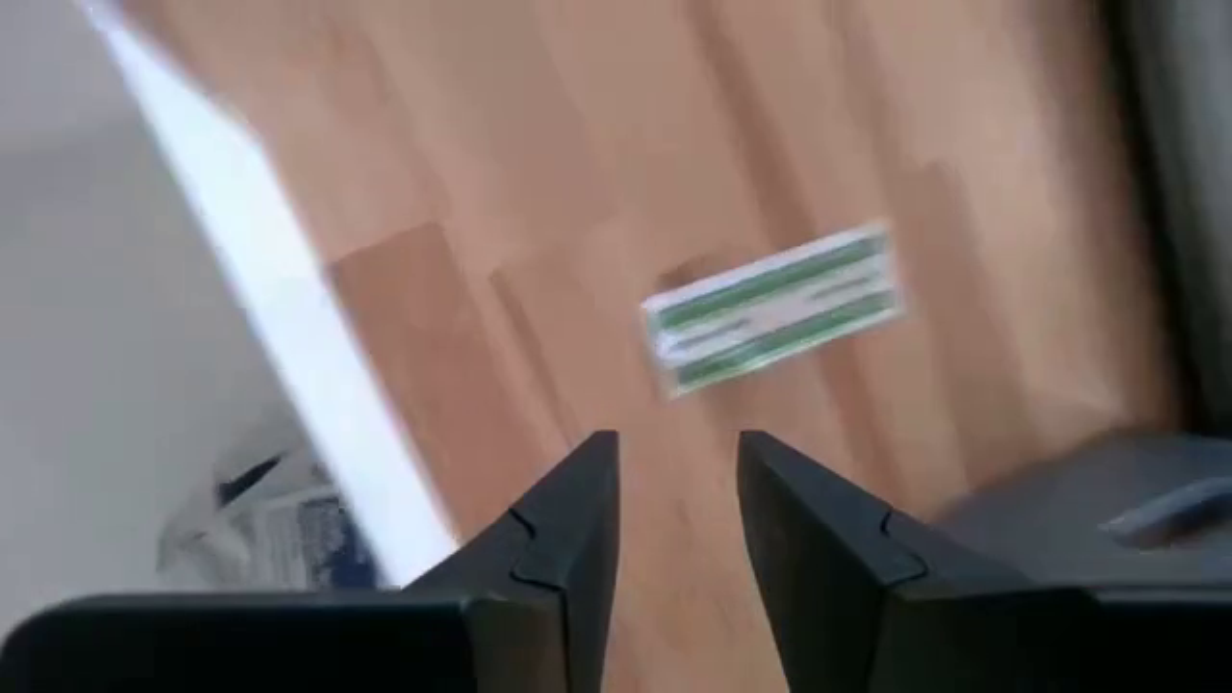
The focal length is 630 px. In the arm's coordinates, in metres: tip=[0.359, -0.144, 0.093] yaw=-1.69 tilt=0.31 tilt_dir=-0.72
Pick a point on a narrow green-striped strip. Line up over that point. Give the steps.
Narrow green-striped strip: at (772, 307)
Where the gripper would land: (604, 372)
Gap right in the picture ~ 0.060 m
Gap up in the picture ~ 0.021 m
Picture right, in the arm's axes = (cos(yaw), sin(yaw)) = (cos(-1.69), sin(-1.69)) = (-0.119, -0.993)
Picture up, in the arm's axes = (-sin(yaw), cos(yaw)) = (0.993, -0.119)
Move = gap right * picture right + gap up * picture up = 0.060 * (-0.119, -0.993) + 0.021 * (0.993, -0.119) = (0.014, -0.062) m
Goal = tip + move = (0.359, -0.144) + (0.014, -0.062) = (0.373, -0.206) m
Length of the move = sqrt(0.014**2 + (-0.062)**2) = 0.064 m
Lined up already (within 0.02 m)? 0.064 >= 0.02, so no
